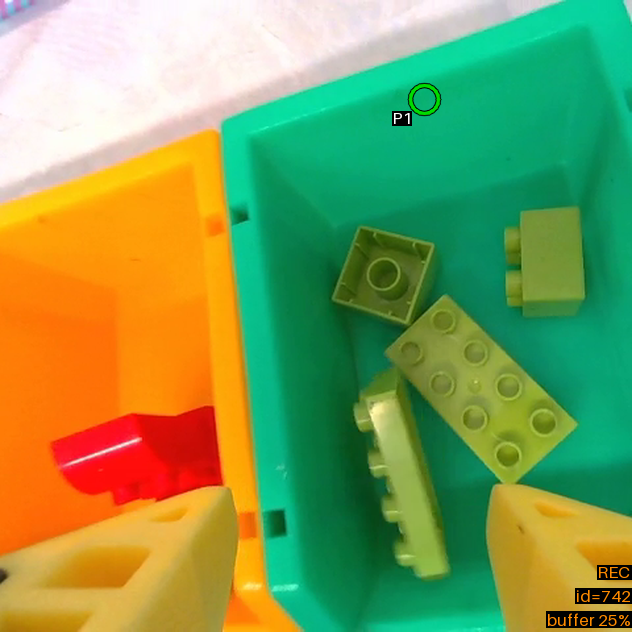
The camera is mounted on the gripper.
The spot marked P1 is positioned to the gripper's right.
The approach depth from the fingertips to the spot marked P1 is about 0.098 m.
